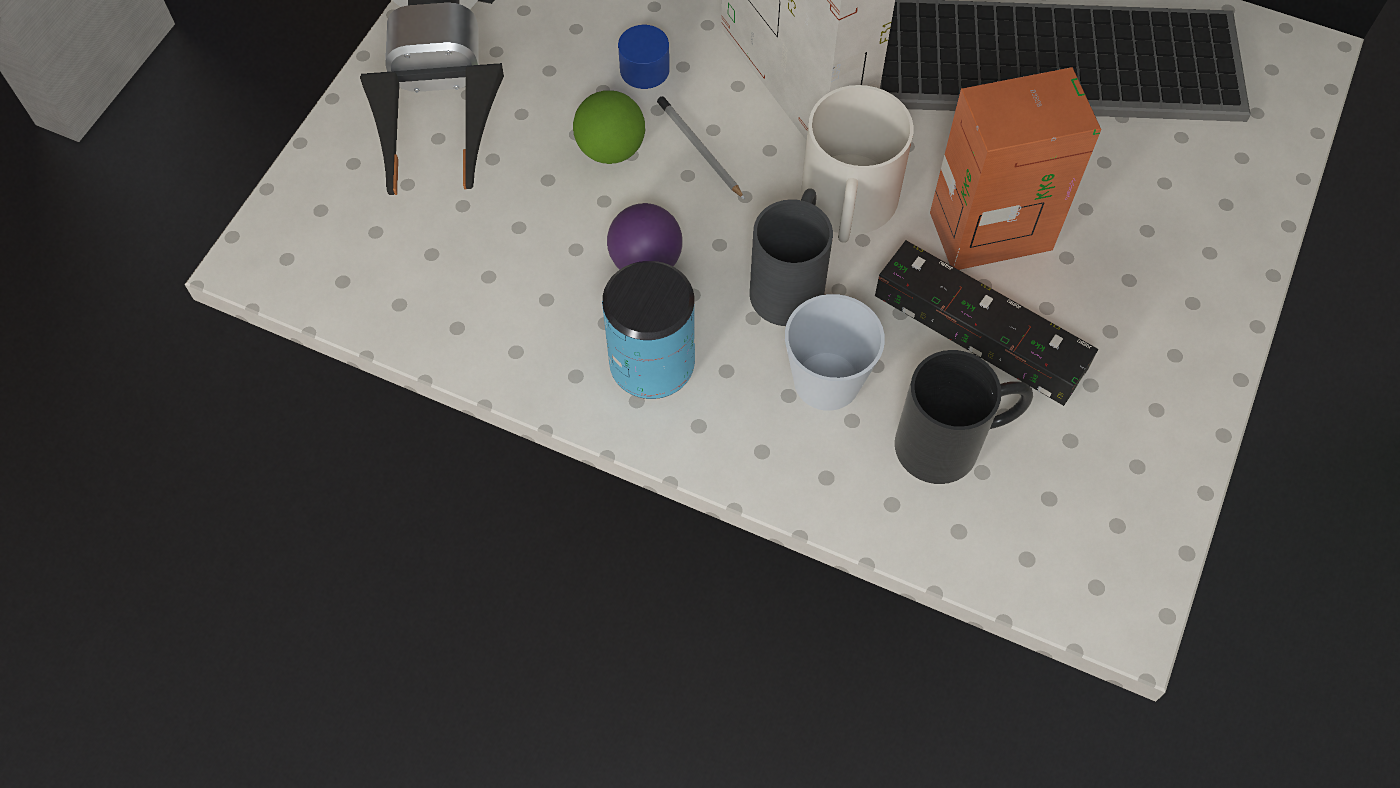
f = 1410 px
depth at the keyboard @ (1086, 38)	4.5 ft.
distance from camera to the ball @ (609, 127)	4.2 ft.
nearer to lens (pixel (806, 453) / pixel (1155, 57))	Pixel (806, 453).
the cup @ (832, 349) camera range	4.0 ft.
